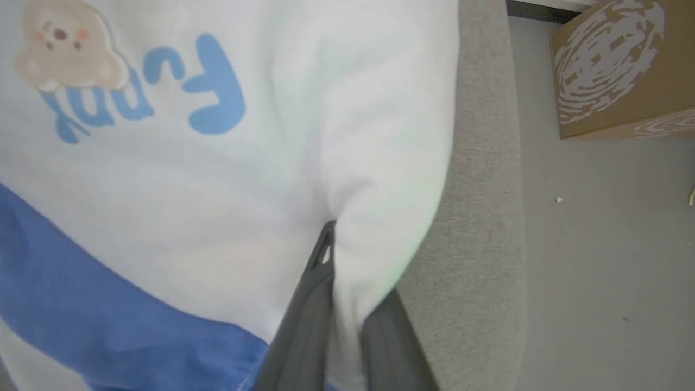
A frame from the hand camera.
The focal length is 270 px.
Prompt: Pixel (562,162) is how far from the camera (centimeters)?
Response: 55.2 centimetres

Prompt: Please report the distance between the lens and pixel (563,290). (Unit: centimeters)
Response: 53.5 centimetres

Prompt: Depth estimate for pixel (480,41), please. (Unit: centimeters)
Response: 15.7 centimetres

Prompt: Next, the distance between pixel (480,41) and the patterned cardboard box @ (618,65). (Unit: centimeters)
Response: 50.4 centimetres

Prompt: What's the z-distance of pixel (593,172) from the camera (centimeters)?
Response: 56.1 centimetres

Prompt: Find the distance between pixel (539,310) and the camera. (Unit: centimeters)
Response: 52.6 centimetres

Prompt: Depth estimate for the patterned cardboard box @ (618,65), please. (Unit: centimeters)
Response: 43.8 centimetres

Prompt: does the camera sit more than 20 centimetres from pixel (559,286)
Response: yep

